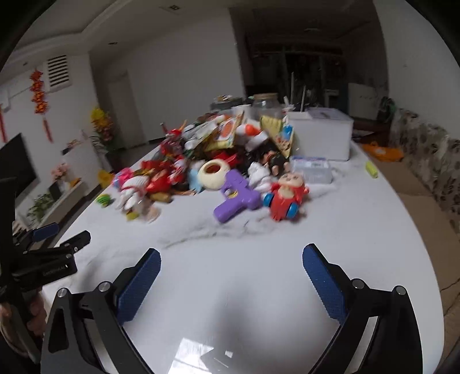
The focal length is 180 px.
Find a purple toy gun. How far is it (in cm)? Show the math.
Location: (240, 196)
Edge pixels: (215, 217), (248, 185)
Apparent span = √((248 - 215)² + (217 - 185)²) = 46 px
Physical span ≈ 7.5 cm
Depth = focal length · physical span / apparent span = 180 · 7.5 / 46 = 29.3 cm
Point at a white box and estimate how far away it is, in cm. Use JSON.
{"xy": [321, 130], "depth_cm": 34.0}
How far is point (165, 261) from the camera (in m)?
0.227
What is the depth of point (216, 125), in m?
0.365
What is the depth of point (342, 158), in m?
0.366
